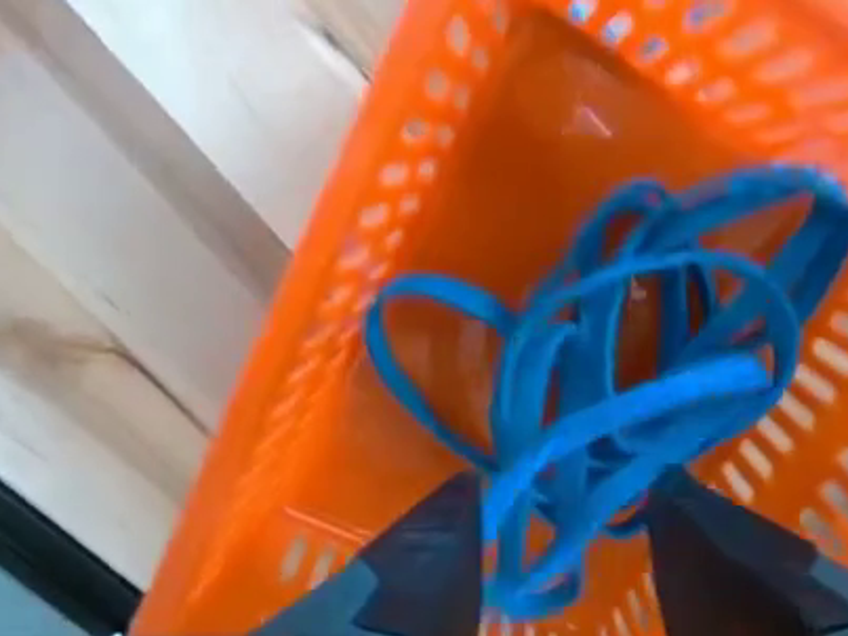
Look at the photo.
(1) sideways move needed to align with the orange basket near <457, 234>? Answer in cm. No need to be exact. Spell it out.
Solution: left two centimetres
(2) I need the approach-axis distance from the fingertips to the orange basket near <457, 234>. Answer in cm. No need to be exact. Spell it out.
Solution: five centimetres
